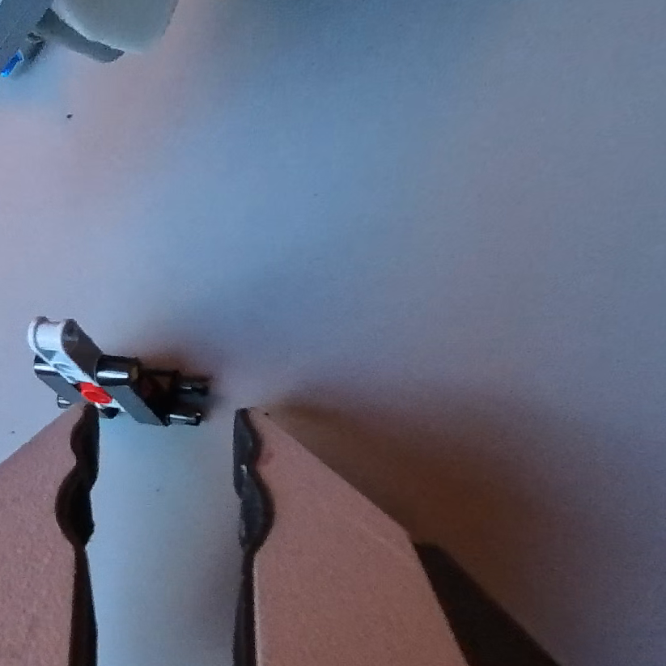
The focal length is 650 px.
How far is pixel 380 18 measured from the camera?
8.66 inches

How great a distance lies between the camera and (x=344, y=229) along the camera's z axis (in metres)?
0.19

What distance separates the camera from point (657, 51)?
0.20m

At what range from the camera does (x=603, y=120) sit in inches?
7.60

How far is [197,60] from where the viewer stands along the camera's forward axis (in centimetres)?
22.3

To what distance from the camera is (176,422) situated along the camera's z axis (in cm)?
16.1

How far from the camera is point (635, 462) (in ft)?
0.49
